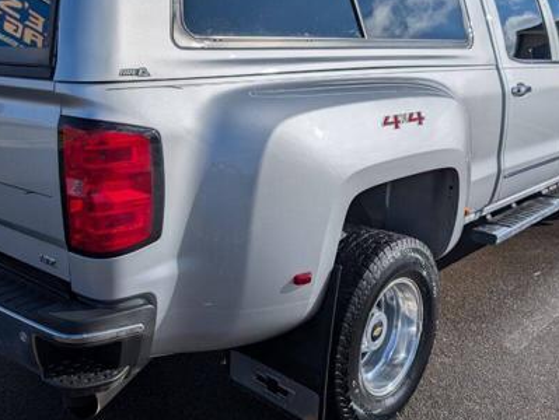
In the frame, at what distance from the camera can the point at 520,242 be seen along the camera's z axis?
18.5ft

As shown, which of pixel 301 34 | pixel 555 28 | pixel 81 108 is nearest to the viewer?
pixel 81 108

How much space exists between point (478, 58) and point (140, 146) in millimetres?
2457

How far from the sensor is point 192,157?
2.17 metres

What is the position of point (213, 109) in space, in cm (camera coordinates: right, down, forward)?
(-22, -34, 225)

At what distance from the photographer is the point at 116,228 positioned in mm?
2076

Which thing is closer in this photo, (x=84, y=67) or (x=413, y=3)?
(x=84, y=67)

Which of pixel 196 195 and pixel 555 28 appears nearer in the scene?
pixel 196 195

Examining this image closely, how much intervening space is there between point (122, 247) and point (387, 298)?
4.75 feet

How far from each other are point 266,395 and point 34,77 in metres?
1.53

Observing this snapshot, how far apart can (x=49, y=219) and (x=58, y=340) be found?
40 cm

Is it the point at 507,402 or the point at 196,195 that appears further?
the point at 507,402

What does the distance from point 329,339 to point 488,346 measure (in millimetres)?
1563

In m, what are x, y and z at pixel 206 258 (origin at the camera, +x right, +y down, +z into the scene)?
(-0.25, 0.16, 2.28)

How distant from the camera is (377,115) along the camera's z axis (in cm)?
277

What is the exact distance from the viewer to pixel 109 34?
6.73ft

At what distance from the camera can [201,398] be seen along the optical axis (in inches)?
129

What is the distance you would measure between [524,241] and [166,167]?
4.28 m

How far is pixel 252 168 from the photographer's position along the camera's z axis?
226 cm

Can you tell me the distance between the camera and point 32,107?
7.04 ft

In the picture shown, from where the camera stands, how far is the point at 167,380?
11.2ft

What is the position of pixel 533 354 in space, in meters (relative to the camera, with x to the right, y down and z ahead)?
(1.36, 0.78, 3.77)

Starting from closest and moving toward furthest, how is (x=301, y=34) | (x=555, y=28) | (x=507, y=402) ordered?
(x=301, y=34)
(x=507, y=402)
(x=555, y=28)
